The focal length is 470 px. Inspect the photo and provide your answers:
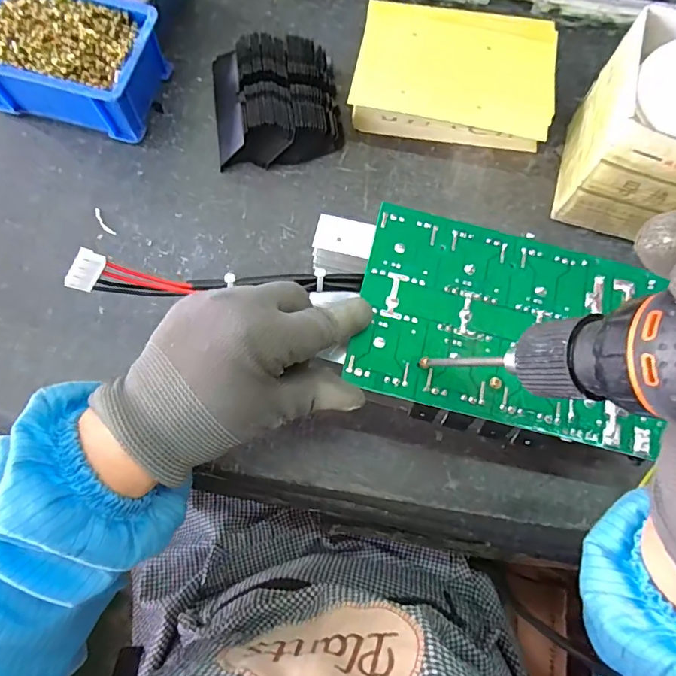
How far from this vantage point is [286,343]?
23.3cm

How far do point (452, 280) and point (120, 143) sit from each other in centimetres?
33.6

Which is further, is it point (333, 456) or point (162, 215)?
point (162, 215)

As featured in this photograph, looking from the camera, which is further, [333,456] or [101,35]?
[101,35]

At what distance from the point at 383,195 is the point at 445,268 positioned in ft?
0.500

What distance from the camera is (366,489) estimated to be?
33.9 cm

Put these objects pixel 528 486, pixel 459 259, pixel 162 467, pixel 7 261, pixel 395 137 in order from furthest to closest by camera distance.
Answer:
pixel 395 137
pixel 7 261
pixel 528 486
pixel 459 259
pixel 162 467

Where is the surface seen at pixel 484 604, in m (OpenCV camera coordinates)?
(0.144, 0.262, 0.442)

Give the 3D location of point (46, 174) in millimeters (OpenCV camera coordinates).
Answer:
(-258, -143, 420)

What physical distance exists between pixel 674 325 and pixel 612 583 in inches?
5.53

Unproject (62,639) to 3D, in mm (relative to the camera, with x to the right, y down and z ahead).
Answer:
(-155, 170, 250)

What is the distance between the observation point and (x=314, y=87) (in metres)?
0.423

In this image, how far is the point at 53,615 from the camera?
0.797 feet

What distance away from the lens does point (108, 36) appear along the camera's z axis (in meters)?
0.413

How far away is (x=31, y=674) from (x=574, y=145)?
551mm

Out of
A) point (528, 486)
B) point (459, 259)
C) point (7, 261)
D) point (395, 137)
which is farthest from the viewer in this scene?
point (395, 137)

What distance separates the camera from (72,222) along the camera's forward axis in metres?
0.402

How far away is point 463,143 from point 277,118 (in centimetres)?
17.0

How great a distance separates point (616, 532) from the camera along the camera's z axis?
22.1 cm

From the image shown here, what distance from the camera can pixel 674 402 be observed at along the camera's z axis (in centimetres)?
13.5

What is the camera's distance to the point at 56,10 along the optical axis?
415mm

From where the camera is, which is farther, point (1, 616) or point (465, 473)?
point (465, 473)

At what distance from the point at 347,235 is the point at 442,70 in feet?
0.672
